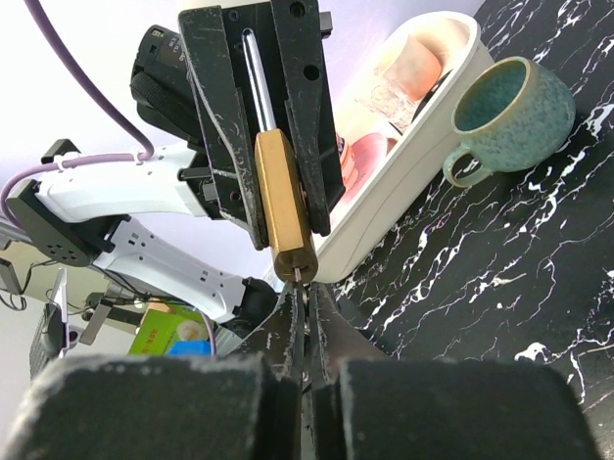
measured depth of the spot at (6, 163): 787 mm
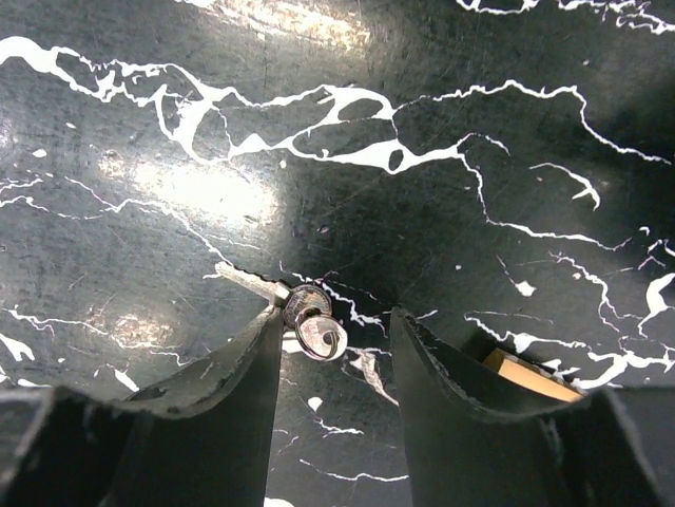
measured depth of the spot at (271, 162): 139 mm
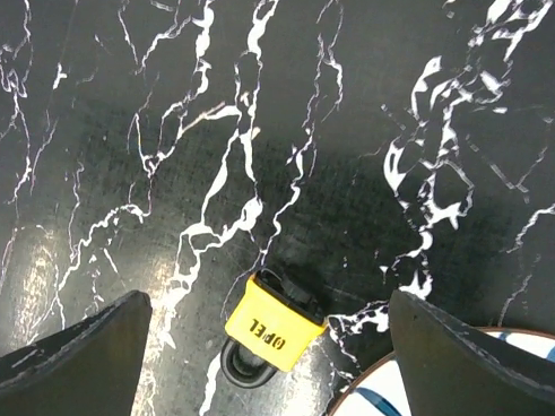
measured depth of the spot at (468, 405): 87 mm
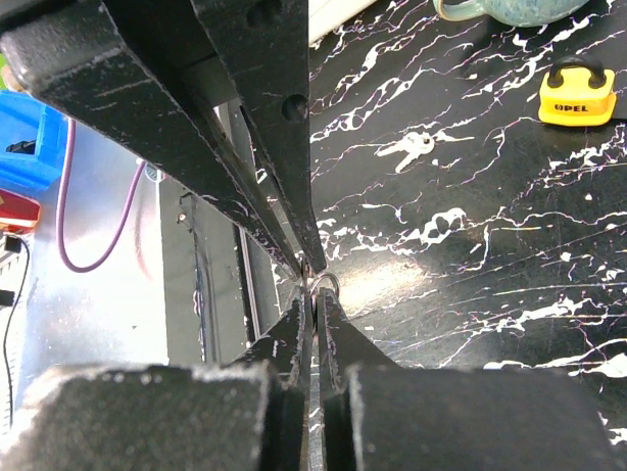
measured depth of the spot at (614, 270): 274 mm
